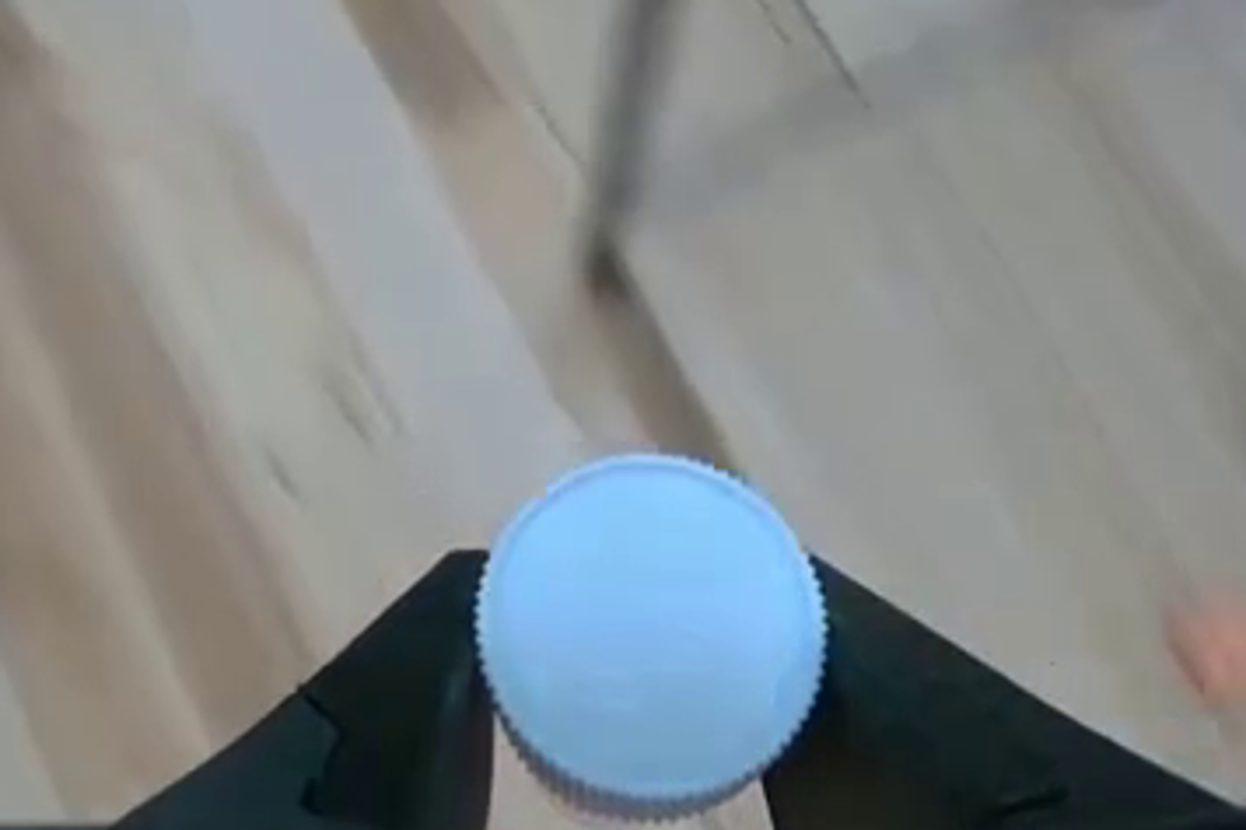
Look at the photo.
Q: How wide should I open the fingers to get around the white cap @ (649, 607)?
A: About 1.0 inches.
